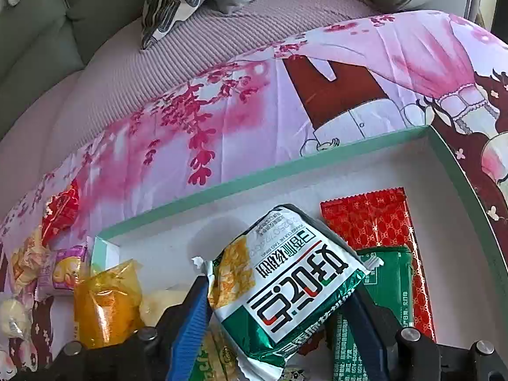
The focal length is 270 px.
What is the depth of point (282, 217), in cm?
12.1
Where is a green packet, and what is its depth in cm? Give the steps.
Position in the image: (288, 272)
Opposite edges: (228, 336), (324, 224)
Span in the image = √((324 - 228)² + (336 - 224)²) = 148 px
Physical span ≈ 6.1 cm
Depth = focal length · physical span / span in the image = 270 · 6.1 / 148 = 11.1 cm
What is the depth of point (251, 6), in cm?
35.5
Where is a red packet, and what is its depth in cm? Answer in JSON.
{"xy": [62, 206], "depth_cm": 23.5}
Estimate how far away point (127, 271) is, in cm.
16.5
